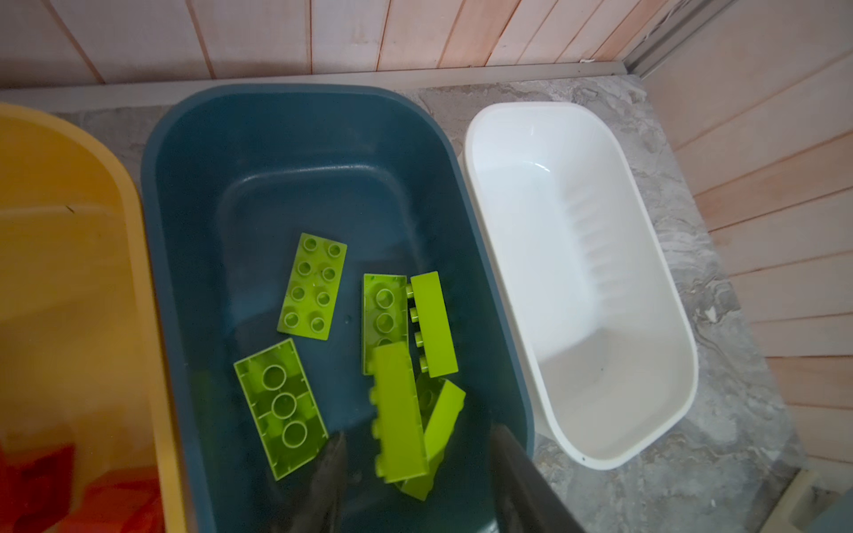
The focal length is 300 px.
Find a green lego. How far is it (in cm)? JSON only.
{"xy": [318, 263], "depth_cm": 20.1}
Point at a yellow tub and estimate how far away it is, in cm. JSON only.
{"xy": [84, 389], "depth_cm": 15.6}
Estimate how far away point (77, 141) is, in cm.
12.5
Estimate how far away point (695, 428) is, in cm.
31.5
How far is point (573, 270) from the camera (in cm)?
29.4
